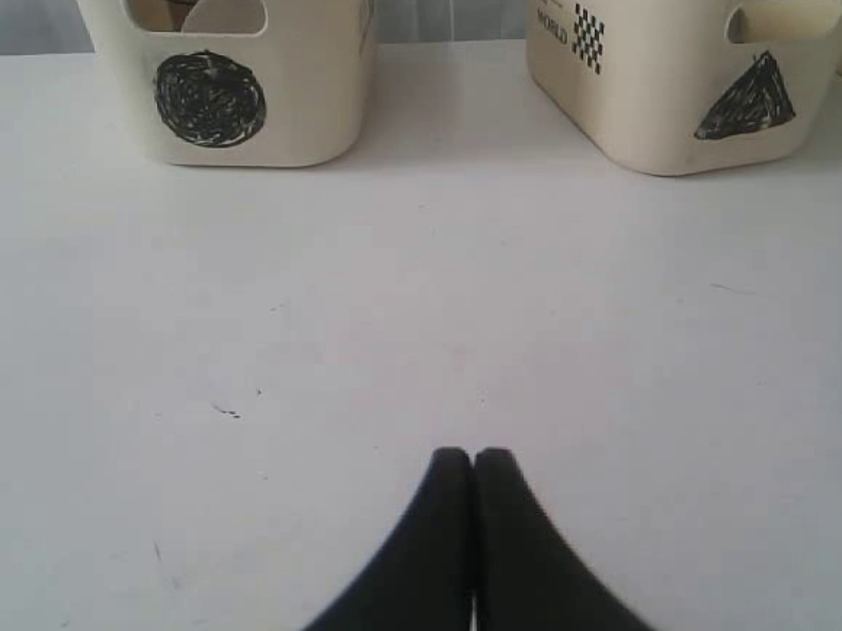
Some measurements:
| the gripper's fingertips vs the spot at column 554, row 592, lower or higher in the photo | higher |
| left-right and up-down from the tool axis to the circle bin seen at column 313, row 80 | left by 93 mm, up by 49 mm |
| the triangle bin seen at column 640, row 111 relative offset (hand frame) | right by 111 mm, up by 30 mm, forward by 370 mm |
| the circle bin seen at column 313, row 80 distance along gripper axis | 361 mm |
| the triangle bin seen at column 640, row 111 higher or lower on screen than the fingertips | higher |
